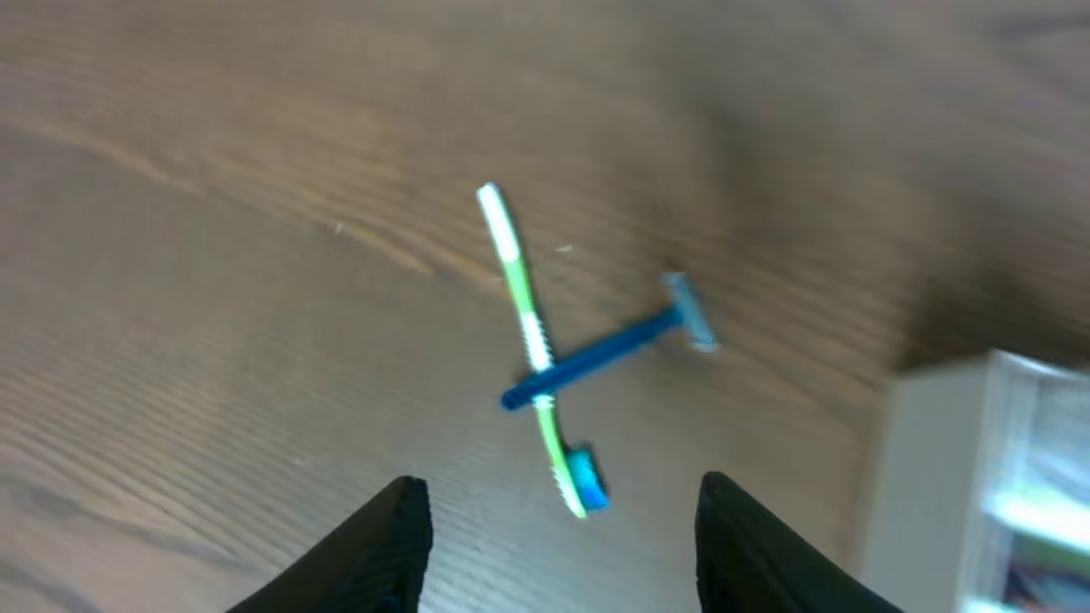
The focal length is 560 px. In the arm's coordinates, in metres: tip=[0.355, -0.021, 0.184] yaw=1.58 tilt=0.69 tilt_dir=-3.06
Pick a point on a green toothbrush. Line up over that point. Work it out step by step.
Green toothbrush: pixel (573, 465)
Spot straight below the gripper: (568, 461)
Error right in the picture ≈ 0.003 m
Error up in the picture ≈ -0.002 m
Picture right, in the arm's axes = (cos(yaw), sin(yaw)) = (cos(1.58), sin(1.58)) = (-0.009, 1.000)
Picture up, in the arm's axes = (-sin(yaw), cos(yaw)) = (-1.000, -0.009)
Move = error right × picture right + error up × picture up = 0.003 × (-0.009, 1.000) + (-0.002) × (-1.000, -0.009) = (0.002, 0.003) m
Target = tip + move = (0.355, -0.021) + (0.002, 0.003) = (0.357, -0.018) m
Length of the move = √(0.002² + 0.003²) = 0.004 m
Already lined up (within 0.02 m)? 0.004 < 0.02, so yes
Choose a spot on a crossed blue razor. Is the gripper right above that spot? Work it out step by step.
Crossed blue razor: pixel (683, 315)
Spot straight below the gripper: (568, 461)
Error right in the picture ≈ 0.064 m
Error up in the picture ≈ 0.077 m
Picture right, in the arm's axes = (cos(yaw), sin(yaw)) = (cos(1.58), sin(1.58)) = (-0.009, 1.000)
Picture up, in the arm's axes = (-sin(yaw), cos(yaw)) = (-1.000, -0.009)
Move = error right × picture right + error up × picture up = 0.064 × (-0.009, 1.000) + 0.077 × (-1.000, -0.009) = (-0.078, 0.063) m
Target = tip + move = (0.355, -0.021) + (-0.078, 0.063) = (0.277, 0.042) m
Length of the move = √((-0.078)² + 0.063²) = 0.100 m
Lined up (within 0.02 m)? 0.100 ≥ 0.02, so no
